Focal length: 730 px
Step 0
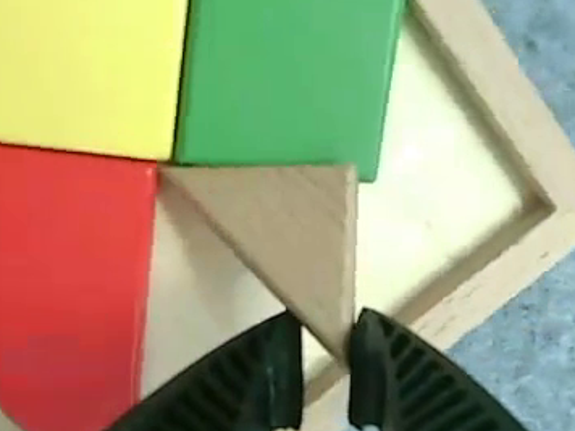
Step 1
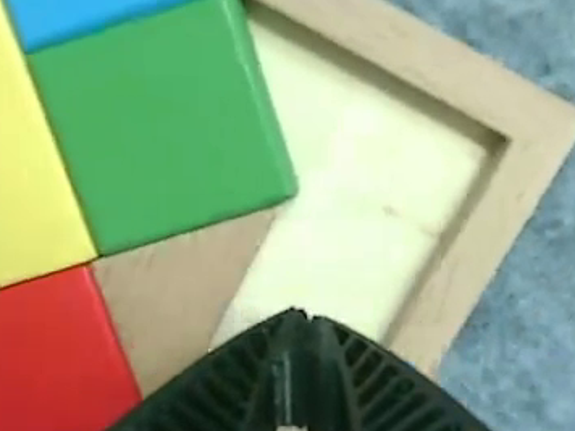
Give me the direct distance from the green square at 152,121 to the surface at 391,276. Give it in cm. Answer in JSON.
{"value_cm": 4.9}

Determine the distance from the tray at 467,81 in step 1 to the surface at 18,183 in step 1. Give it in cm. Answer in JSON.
{"value_cm": 7.8}

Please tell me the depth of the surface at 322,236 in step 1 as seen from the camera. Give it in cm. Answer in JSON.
{"value_cm": 12.8}

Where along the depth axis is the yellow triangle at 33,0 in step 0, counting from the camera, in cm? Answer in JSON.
{"value_cm": 12.1}

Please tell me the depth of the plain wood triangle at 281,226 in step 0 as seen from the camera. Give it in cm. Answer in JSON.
{"value_cm": 12.5}

